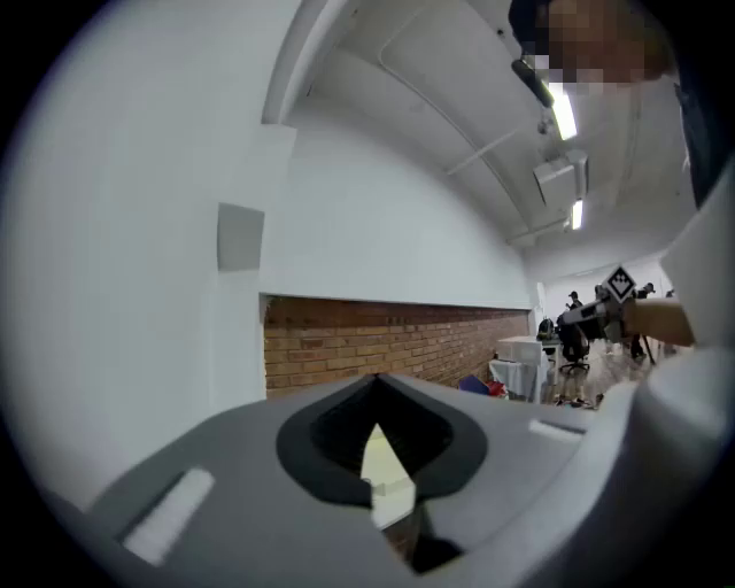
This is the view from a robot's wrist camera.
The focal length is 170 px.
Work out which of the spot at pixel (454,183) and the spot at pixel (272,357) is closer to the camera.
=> the spot at pixel (272,357)
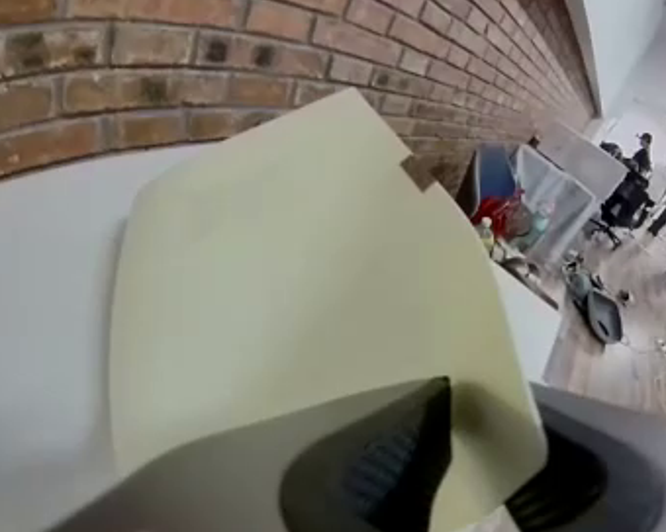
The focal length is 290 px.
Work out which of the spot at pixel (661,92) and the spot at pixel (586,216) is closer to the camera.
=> the spot at pixel (586,216)
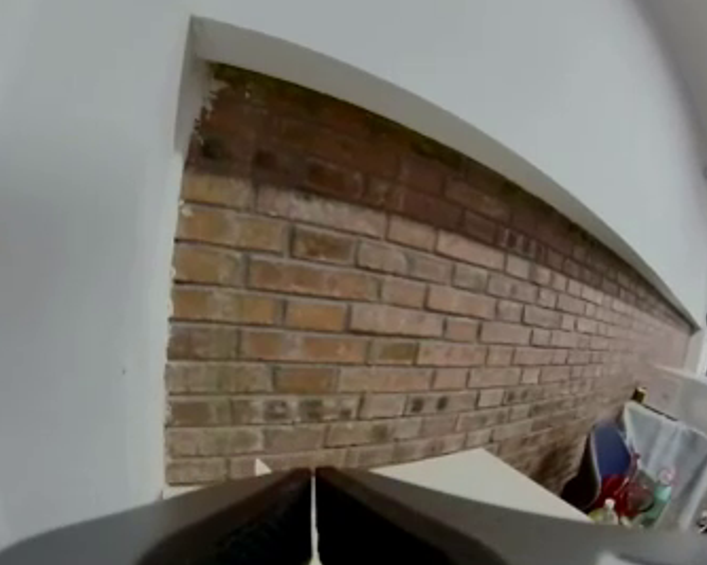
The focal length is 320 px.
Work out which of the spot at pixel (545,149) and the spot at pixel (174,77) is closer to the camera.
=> the spot at pixel (174,77)
